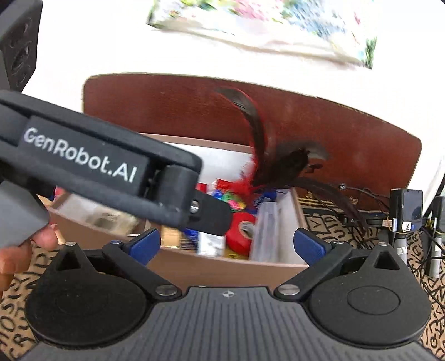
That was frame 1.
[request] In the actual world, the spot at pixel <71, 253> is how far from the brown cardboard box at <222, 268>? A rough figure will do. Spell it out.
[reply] Fourteen centimetres
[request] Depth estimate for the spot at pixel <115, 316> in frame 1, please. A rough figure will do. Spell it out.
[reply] Four centimetres
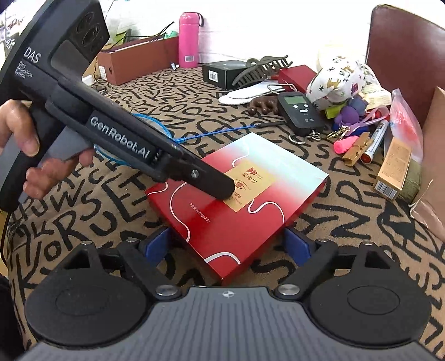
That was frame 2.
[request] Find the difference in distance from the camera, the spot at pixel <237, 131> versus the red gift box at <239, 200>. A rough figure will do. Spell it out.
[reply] Twelve centimetres
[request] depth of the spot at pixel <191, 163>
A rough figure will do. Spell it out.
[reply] Thirteen centimetres
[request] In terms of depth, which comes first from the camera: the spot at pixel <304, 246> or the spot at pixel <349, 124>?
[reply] The spot at pixel <304, 246>
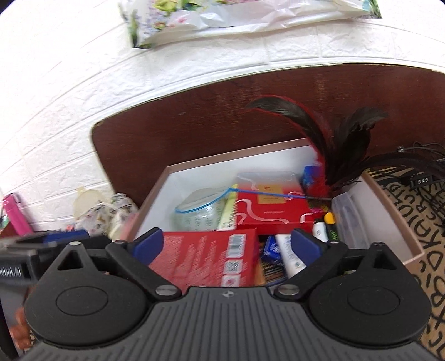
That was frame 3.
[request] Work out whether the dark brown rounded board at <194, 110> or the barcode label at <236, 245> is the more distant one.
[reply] The dark brown rounded board
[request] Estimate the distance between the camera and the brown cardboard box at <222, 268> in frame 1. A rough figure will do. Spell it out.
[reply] Eighteen centimetres
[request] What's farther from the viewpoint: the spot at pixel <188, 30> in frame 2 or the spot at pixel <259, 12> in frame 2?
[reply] The spot at pixel <188, 30> in frame 2
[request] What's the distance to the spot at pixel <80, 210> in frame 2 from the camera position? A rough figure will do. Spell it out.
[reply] Seventeen centimetres
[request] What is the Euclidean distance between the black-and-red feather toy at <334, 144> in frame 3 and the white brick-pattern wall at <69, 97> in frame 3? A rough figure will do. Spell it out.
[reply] Fifty-one centimetres
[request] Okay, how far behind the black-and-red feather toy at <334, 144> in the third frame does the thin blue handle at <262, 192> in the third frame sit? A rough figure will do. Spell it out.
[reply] Eight centimetres
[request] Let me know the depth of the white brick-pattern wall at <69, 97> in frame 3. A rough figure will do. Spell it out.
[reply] Thirty-three centimetres
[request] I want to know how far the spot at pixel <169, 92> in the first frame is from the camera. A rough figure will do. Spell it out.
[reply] Thirty-seven centimetres
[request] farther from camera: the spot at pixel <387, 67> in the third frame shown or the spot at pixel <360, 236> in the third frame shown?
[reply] The spot at pixel <387, 67> in the third frame shown
